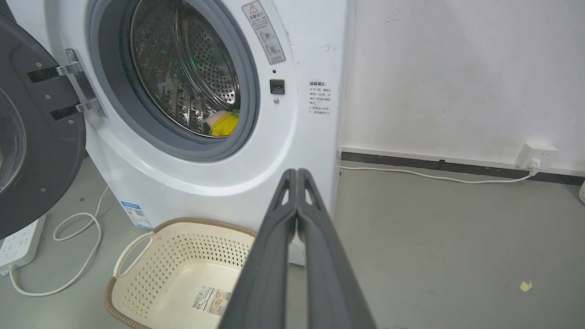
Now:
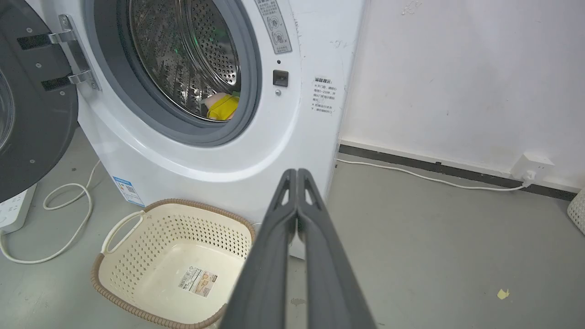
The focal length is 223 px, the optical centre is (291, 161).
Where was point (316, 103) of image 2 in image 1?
[313, 106]
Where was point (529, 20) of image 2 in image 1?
[511, 13]
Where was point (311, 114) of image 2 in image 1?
[310, 118]
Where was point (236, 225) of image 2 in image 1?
[245, 238]
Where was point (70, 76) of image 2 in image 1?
[77, 105]
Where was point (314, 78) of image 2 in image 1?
[309, 82]
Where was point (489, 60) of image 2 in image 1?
[477, 55]
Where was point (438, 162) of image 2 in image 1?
[441, 160]
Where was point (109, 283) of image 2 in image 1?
[122, 307]
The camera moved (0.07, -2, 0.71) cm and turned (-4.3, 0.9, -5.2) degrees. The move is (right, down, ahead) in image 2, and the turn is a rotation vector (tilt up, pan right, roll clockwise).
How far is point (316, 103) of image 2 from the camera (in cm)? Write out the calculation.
Same point in image 1: (313, 106)
Lens distortion: small
Without the rotation = (313, 106) rotated by (4.3, -0.9, 5.2) degrees = (316, 90)
Disparity in y = 90 - 103 = -13 px
Pixels from centre = 90 - 161 = -71 px
Depth = (focal length * move down - pixels from centre * move ahead) / disparity = (223 * (-2) - (-71) * 0.71) / (-13) = (-446 - (-50.41)) / (-13) = -395.59 / (-13) = 30.4 cm
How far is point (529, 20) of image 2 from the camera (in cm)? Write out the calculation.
Same point in image 1: (511, 13)
Lens distortion: too large to triangulate
Depth: about 55.8 cm
